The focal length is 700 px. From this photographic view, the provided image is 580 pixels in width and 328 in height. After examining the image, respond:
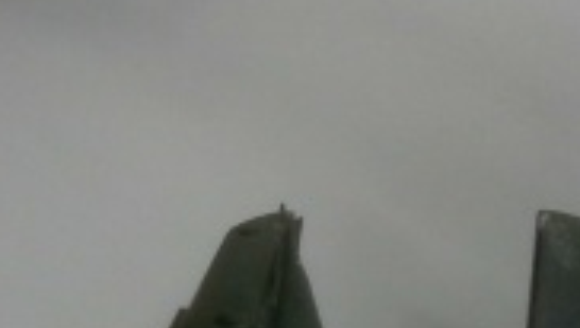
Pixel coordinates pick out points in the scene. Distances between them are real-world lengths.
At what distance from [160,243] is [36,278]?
28 millimetres

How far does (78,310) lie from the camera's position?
152 mm

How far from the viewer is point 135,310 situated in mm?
150

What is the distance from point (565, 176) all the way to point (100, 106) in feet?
0.37

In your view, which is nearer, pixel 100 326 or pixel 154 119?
pixel 100 326

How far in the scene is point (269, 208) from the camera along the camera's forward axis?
157 millimetres

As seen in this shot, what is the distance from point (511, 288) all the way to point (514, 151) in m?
0.03

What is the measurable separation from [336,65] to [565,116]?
56 mm

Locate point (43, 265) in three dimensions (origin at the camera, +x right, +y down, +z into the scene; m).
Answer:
(-0.055, 0.023, 0.159)

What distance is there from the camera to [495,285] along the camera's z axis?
14.0cm

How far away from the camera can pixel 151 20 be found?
0.19m

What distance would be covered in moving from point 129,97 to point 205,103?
0.02 m

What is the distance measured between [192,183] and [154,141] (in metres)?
0.02

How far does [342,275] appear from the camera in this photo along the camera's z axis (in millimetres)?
146

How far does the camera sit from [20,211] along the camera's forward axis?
0.17 metres

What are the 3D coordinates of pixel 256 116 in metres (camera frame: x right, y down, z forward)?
(-0.008, -0.011, 0.170)

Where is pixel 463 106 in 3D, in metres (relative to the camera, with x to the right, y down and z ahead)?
(0.041, -0.013, 0.163)

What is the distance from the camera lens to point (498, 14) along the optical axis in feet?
0.57

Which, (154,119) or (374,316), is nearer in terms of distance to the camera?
(374,316)

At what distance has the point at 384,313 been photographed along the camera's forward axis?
14.0 cm
